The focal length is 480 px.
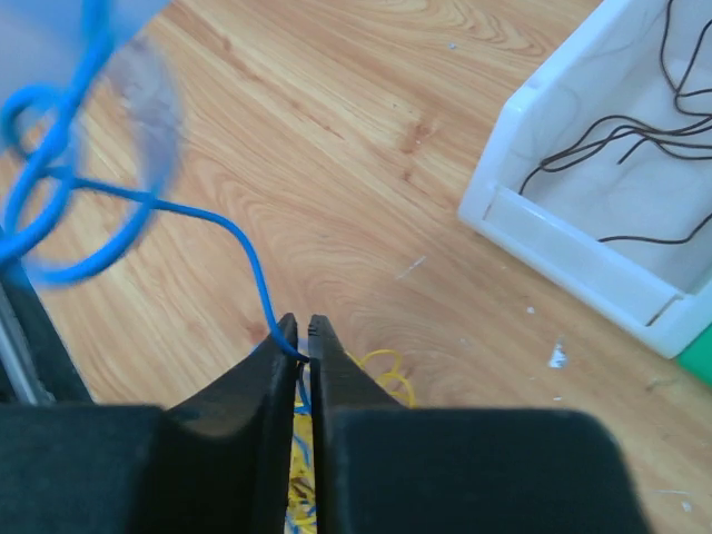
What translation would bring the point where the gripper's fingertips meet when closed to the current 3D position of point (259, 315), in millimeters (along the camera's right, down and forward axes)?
(-47, 13, 159)

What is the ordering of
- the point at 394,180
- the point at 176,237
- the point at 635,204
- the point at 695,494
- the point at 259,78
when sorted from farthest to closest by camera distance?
the point at 259,78 > the point at 176,237 > the point at 394,180 > the point at 635,204 > the point at 695,494

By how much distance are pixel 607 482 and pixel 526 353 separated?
0.788ft

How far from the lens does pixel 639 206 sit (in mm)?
270

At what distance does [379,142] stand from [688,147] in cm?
17.8

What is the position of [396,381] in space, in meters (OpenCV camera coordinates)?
(0.022, 0.064, 0.270)

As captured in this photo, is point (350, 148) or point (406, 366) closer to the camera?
point (406, 366)

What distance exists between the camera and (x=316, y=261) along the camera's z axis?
0.312 meters

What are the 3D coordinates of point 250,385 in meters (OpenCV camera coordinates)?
(-0.020, 0.022, 0.088)

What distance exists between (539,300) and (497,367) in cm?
4.4

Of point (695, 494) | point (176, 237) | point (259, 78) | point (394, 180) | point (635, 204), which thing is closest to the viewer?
point (695, 494)

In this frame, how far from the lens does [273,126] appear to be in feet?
1.205

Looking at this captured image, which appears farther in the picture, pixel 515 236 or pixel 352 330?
pixel 352 330

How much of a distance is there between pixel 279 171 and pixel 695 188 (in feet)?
0.829

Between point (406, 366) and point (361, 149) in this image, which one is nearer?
point (406, 366)

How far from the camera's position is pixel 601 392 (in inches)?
9.59

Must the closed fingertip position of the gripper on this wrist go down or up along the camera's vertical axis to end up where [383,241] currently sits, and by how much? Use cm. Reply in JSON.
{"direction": "up", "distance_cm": 3.5}

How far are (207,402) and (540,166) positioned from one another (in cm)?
25.8

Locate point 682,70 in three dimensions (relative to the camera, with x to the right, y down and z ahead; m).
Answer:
(0.192, -0.116, 0.291)

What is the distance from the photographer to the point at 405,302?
0.286m

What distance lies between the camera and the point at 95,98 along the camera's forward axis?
1.450ft

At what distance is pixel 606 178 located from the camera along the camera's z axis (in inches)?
11.02

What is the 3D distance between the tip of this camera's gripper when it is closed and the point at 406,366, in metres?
0.136

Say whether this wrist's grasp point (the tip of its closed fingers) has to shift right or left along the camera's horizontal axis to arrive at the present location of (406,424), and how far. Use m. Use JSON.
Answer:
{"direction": "right", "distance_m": 0.019}

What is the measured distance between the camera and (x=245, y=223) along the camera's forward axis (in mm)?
339

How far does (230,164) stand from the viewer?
363 mm

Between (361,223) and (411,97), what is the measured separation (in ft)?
0.340
